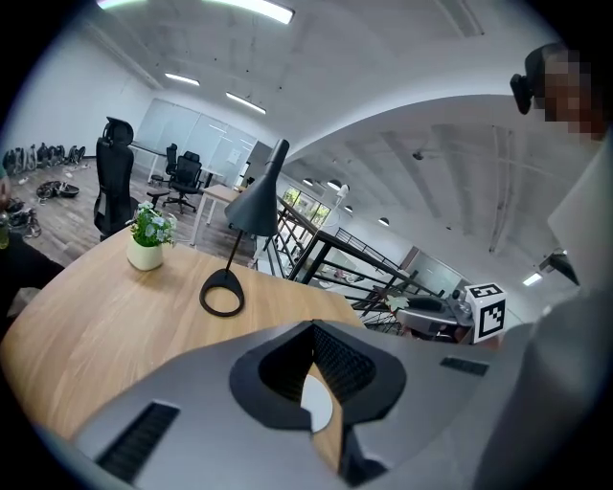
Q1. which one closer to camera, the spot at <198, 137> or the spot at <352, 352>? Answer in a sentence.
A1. For the spot at <198, 137> versus the spot at <352, 352>, closer to the camera is the spot at <352, 352>.

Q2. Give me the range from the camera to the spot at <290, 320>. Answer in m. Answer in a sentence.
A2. The spot at <290, 320> lies at roughly 0.493 m from the camera.

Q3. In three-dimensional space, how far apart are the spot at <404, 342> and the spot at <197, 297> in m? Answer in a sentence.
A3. From the spot at <404, 342> to the spot at <197, 297> it is 0.495 m.

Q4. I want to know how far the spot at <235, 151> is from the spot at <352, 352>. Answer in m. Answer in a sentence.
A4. distance from the spot at <235, 151> to the spot at <352, 352> is roughly 5.561 m

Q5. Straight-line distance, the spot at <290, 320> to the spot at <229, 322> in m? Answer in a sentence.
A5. In the real scene, the spot at <290, 320> and the spot at <229, 322> are separated by 0.218 m, point to point.

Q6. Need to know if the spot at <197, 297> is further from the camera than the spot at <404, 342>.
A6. Yes.

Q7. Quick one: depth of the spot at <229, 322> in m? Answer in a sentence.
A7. The estimated depth of the spot at <229, 322> from the camera is 0.352 m.

